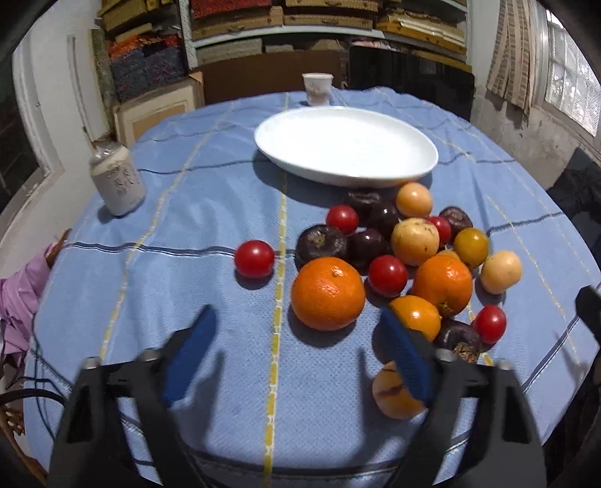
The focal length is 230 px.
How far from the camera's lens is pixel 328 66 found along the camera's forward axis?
1.041 metres

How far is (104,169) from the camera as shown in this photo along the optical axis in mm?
197

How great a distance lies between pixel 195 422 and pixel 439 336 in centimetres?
16.4

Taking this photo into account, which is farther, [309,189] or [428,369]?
[309,189]

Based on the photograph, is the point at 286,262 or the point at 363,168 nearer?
the point at 286,262

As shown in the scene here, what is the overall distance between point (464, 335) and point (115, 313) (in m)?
0.277

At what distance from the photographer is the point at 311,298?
0.127 metres

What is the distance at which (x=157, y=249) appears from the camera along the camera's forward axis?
20.3 cm

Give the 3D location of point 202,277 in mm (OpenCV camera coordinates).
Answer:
(-79, 25, 180)

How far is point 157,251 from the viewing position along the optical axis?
20.0cm

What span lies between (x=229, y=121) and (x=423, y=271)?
49.3cm

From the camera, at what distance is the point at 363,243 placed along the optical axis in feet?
0.558

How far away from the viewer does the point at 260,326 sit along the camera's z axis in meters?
0.153

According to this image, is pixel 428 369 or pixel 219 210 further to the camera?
pixel 219 210

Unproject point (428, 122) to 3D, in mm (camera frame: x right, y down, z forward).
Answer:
(319, -304, 434)

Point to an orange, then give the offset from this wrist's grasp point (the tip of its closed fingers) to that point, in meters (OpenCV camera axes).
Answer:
[328, 293], offset (0.017, -0.009, -0.005)

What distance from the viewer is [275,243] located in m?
0.202

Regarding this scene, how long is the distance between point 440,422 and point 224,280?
0.170m
